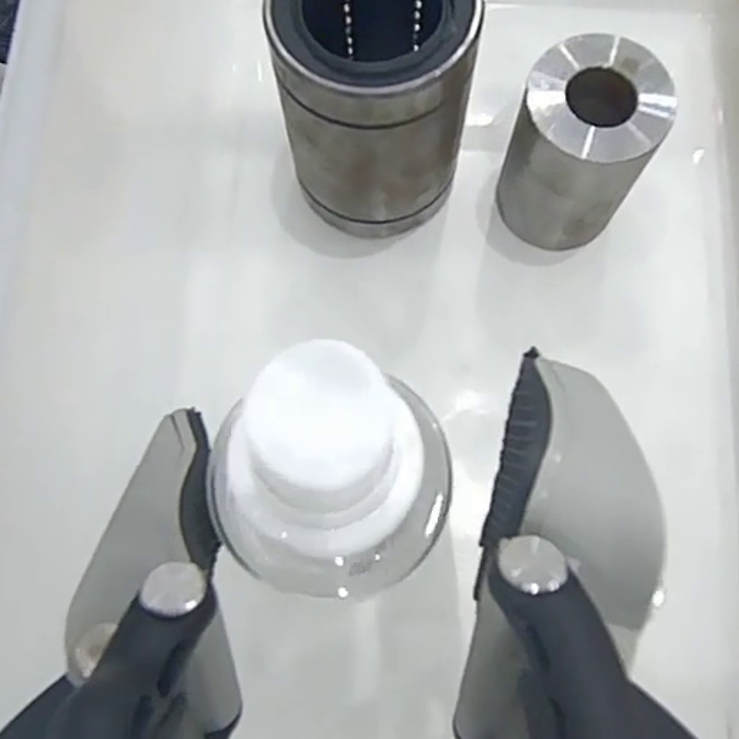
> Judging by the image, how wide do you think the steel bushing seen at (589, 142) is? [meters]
0.036 meters
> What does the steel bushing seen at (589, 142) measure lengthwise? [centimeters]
6.1 centimeters
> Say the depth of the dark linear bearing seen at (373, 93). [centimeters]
15.2 centimeters
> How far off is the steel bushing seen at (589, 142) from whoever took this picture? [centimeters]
16.9 centimeters
